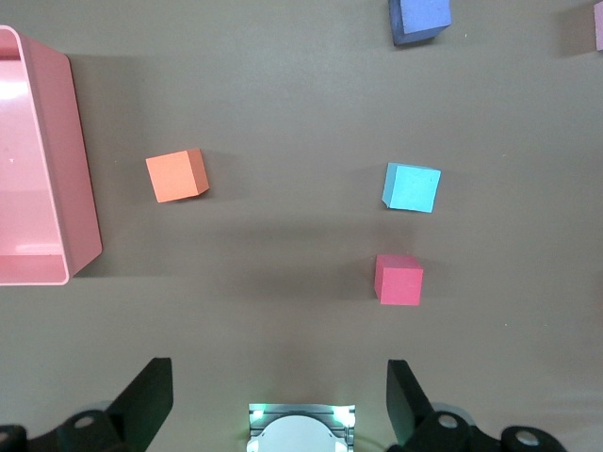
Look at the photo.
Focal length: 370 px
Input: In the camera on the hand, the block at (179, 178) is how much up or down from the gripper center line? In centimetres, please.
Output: Up by 10.3 centimeters
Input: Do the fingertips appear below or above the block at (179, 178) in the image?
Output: Below
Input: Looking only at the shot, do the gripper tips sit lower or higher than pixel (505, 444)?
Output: Higher
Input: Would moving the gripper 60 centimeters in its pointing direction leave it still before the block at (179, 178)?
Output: No
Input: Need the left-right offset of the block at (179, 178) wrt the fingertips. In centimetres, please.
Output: Left by 16.2 centimeters
